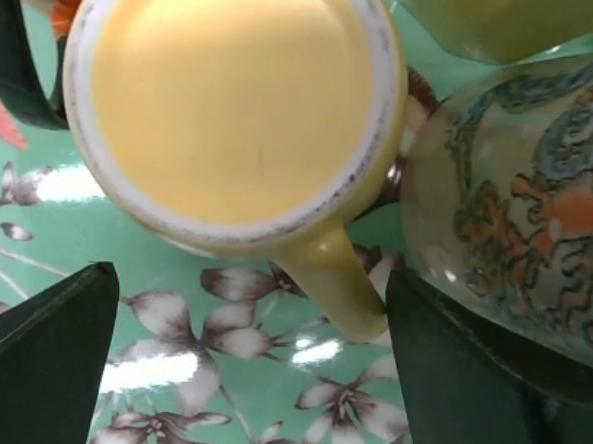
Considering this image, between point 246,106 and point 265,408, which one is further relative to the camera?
point 265,408

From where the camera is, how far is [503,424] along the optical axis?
76 millimetres

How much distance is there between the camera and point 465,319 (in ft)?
0.347

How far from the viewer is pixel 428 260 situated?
0.590 feet

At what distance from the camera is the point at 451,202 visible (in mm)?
153

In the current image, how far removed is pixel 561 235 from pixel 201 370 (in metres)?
0.144

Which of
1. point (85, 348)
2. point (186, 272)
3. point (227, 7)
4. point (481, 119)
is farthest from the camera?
point (186, 272)

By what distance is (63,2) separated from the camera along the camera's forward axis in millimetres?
151

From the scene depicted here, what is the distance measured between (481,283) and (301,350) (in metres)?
0.087

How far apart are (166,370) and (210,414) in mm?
23

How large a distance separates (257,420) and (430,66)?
0.141m

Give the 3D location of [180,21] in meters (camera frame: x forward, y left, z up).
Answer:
(0.101, 0.021, 0.036)

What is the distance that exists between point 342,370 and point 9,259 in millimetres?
127

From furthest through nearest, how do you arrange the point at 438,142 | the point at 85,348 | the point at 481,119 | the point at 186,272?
1. the point at 186,272
2. the point at 438,142
3. the point at 481,119
4. the point at 85,348

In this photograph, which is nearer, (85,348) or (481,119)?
(85,348)

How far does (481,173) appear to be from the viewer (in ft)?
0.452

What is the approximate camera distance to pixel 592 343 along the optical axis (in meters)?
0.096

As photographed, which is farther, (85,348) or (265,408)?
(265,408)

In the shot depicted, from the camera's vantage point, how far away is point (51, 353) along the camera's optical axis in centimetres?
10.6

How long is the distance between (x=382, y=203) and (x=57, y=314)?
0.123m

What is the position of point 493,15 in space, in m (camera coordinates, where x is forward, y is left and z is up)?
(0.158, -0.054, 0.057)

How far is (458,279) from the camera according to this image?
0.156m

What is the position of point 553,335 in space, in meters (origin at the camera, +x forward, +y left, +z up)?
(0.111, -0.049, -0.022)
